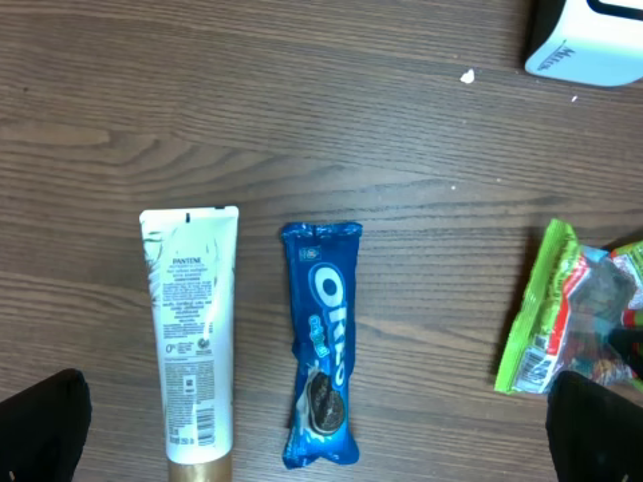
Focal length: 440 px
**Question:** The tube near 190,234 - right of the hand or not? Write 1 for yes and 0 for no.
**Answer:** 0

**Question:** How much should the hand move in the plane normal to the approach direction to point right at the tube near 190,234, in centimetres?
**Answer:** 9.5 left; 7.1 down

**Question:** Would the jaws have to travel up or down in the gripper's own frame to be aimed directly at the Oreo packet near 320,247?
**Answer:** down

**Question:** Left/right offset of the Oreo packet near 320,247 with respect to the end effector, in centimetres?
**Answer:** 0.5 right

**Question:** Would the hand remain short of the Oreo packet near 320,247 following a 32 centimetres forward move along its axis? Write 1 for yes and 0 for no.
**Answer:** 0

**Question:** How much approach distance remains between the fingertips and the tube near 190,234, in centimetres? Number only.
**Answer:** 23.6

